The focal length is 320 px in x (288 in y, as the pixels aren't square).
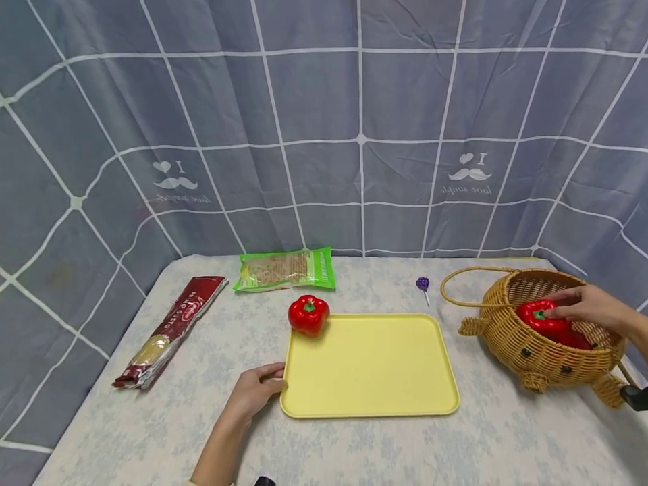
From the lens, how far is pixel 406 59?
0.512m

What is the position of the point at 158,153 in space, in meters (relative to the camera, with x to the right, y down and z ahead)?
(-0.324, -0.197, 0.668)

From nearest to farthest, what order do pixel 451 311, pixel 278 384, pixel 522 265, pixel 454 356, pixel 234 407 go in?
1. pixel 234 407
2. pixel 278 384
3. pixel 454 356
4. pixel 451 311
5. pixel 522 265

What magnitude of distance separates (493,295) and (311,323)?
34.7 centimetres

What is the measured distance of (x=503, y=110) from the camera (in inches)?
21.78

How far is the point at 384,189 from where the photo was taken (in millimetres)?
698

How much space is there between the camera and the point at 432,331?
0.638 meters

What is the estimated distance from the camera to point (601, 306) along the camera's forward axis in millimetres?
434

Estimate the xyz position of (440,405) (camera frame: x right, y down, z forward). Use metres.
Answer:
(0.196, 0.305, 0.521)

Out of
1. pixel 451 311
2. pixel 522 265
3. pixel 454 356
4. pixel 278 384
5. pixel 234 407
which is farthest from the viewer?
pixel 522 265

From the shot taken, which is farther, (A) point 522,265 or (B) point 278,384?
(A) point 522,265

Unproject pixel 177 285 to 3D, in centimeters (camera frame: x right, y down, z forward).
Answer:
(-34.0, 11.1, 78.9)

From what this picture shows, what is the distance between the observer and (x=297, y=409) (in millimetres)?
535

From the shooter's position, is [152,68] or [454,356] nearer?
[152,68]

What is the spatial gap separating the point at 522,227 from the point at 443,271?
23.6cm

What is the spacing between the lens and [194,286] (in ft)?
2.412

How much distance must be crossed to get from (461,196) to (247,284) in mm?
537

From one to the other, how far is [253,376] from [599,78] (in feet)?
2.658

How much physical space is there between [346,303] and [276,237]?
254 mm

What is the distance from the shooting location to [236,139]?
0.623m

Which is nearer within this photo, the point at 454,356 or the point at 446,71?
the point at 446,71

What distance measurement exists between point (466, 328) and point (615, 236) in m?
0.404

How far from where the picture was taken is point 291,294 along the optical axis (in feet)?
2.457
